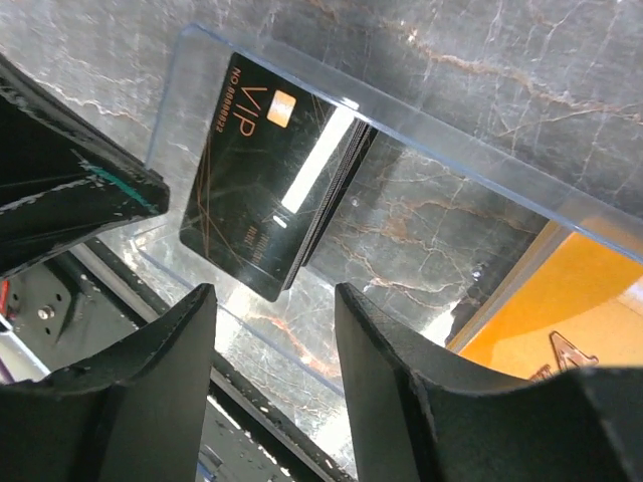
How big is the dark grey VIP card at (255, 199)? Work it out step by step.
Real size ≈ 7.8 cm
Edges: (230, 273), (296, 86)
Apparent size = √((296 − 230)² + (273 − 86)²) = 198 px
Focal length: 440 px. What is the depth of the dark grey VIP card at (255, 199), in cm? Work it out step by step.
Depth = focal length × real size ÷ apparent size = 440 × 7.8 ÷ 198 = 17.3 cm
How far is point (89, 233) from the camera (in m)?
0.158
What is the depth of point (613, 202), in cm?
15.4
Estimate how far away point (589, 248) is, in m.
0.130
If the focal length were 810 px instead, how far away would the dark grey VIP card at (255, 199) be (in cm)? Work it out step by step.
Depth = focal length × real size ÷ apparent size = 810 × 7.8 ÷ 198 = 31.9 cm
